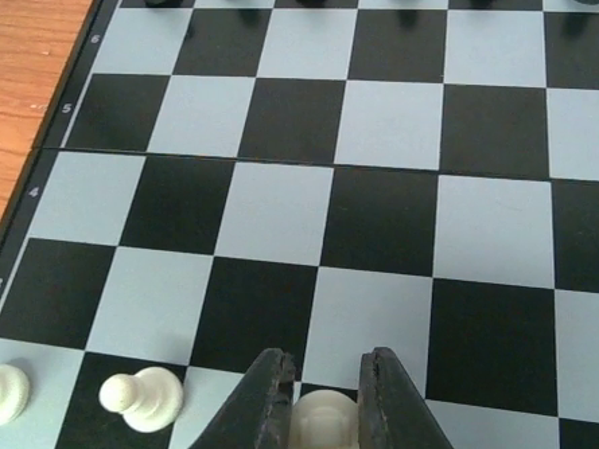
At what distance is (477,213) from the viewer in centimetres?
14.8

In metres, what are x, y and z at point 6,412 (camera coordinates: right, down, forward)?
(-0.078, 0.050, 0.145)

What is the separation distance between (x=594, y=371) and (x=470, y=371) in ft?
0.098

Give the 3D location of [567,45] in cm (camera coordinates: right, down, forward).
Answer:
(8.7, -5.8, 16.3)

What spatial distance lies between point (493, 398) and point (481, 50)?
108 millimetres

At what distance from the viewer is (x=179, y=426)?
0.141 meters

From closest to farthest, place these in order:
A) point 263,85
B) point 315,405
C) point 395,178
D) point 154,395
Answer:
point 315,405 < point 154,395 < point 395,178 < point 263,85

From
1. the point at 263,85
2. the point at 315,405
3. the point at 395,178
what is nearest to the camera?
the point at 315,405

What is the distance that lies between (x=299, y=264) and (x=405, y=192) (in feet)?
0.123

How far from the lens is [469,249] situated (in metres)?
0.144

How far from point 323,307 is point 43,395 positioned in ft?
0.266

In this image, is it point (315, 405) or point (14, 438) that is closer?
point (315, 405)

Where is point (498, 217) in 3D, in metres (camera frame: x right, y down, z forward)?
(0.056, -0.002, 0.146)

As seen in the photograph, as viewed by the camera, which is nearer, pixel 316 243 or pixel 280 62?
pixel 316 243

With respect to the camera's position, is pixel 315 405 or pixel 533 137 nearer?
pixel 315 405

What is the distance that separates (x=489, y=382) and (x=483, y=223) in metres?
0.043

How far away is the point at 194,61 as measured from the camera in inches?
7.38

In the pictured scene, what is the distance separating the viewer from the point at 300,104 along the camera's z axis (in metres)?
0.172

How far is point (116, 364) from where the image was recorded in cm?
15.0

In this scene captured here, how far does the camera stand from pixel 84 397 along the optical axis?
0.148 m

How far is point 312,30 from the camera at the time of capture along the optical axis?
0.183 metres

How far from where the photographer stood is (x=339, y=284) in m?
0.147

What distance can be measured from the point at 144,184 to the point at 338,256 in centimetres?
6.8
